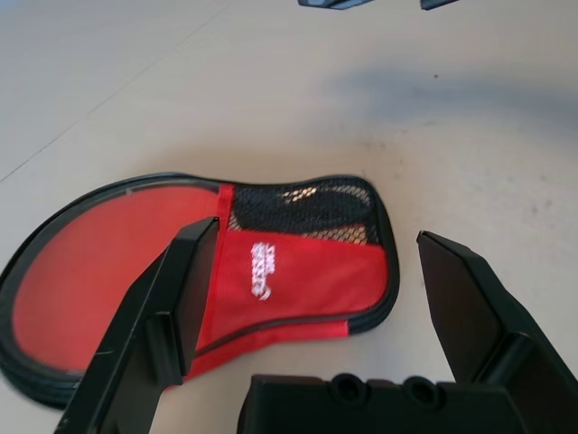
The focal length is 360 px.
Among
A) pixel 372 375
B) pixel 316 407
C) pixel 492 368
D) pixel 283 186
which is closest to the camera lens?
pixel 316 407

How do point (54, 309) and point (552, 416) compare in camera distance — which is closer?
point (552, 416)

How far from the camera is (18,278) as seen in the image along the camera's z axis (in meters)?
0.269

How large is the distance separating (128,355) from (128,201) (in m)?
0.263

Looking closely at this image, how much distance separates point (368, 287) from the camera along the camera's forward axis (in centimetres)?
23.0

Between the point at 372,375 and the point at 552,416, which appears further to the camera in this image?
the point at 372,375

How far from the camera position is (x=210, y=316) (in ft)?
0.760

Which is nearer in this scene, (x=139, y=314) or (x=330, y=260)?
(x=139, y=314)

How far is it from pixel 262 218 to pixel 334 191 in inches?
2.37

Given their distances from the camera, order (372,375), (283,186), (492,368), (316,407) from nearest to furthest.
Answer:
(316,407) → (492,368) → (372,375) → (283,186)

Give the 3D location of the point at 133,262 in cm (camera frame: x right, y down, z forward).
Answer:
(-11.8, 3.3, 26.9)

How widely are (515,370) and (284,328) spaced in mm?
157

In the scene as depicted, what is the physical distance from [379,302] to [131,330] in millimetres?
177

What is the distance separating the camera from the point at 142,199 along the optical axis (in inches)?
11.96

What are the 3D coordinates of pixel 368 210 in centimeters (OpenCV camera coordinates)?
(5.9, -0.7, 26.5)

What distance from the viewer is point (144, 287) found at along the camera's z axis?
0.280 feet

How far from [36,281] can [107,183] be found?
0.111m

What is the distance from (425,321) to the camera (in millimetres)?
224

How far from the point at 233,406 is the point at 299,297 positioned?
75 millimetres

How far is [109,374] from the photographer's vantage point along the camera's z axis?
0.209 ft

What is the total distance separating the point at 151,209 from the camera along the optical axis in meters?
0.297

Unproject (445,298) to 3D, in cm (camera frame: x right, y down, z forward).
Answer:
(4.7, 2.4, 10.6)

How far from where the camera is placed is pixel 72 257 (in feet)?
0.907
